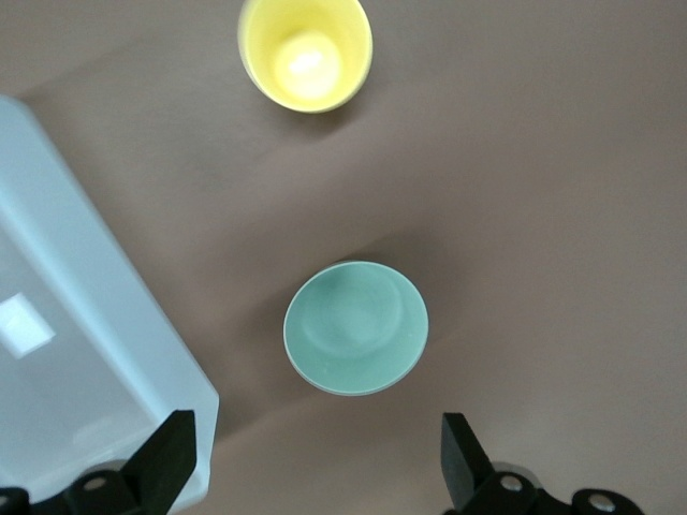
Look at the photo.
Input: How far is the point at 302,392 from me, looking through this camera? In mm, please. No need to be exact.
Output: 403
Input: The point at 419,277: more than 200 mm from the lens or not? Yes or no?
Output: Yes.
Input: Give the depth of the point at 265,366 relative to the camera. In mm, please. No need to be exact.
Output: 392
Input: What's the distance to the point at 604,292 from the camera position? In mm, please. No need to be exact.
Output: 400
Input: Would the point at 165,86 be farther from the viewpoint than the point at 22,461? Yes or no?
Output: No.
Input: I want to know how far the point at 382,263 is from the camera. In mm, please. No need to be exact.
Output: 372
